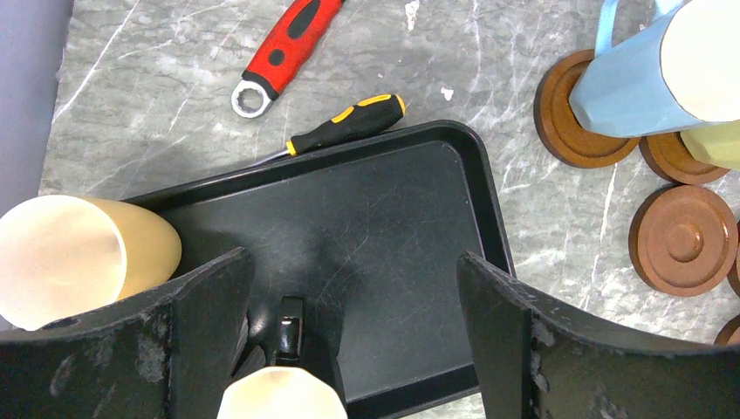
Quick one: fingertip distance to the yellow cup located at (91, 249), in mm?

237

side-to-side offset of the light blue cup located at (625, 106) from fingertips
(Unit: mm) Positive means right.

195

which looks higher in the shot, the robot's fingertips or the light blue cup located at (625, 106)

The light blue cup located at (625, 106).

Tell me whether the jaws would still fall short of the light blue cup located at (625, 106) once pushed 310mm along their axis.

No.

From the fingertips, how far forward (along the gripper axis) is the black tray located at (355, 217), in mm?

129

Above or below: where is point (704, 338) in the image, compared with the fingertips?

Below.

